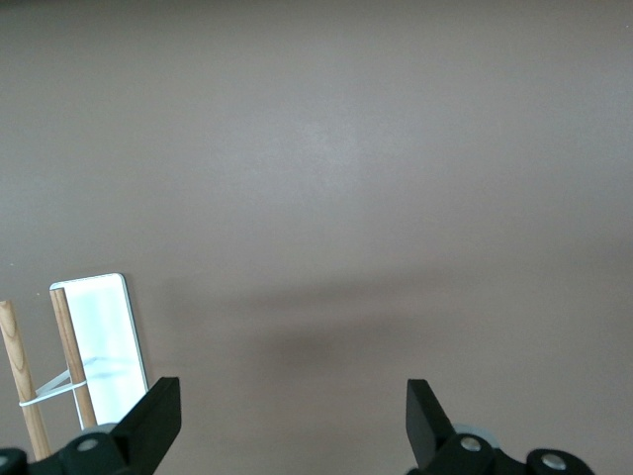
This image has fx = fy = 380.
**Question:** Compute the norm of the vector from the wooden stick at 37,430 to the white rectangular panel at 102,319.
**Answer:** The distance of the wooden stick at 37,430 from the white rectangular panel at 102,319 is about 15.6cm.

